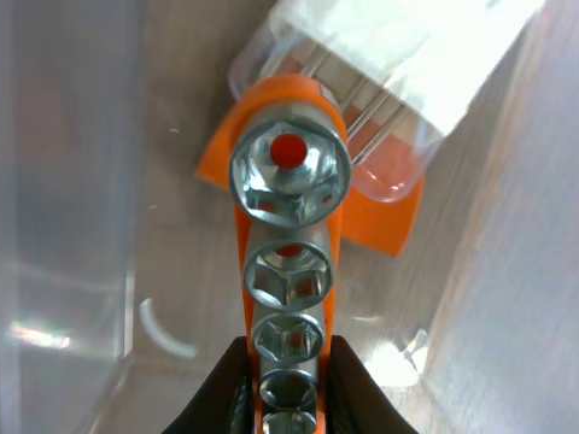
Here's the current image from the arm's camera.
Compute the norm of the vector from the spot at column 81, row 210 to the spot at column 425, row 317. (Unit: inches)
Around 6.9 inches.

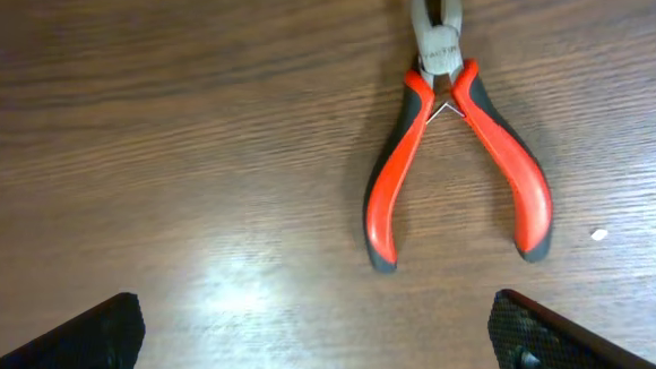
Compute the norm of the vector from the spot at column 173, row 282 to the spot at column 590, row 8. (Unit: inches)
Around 8.2 inches.

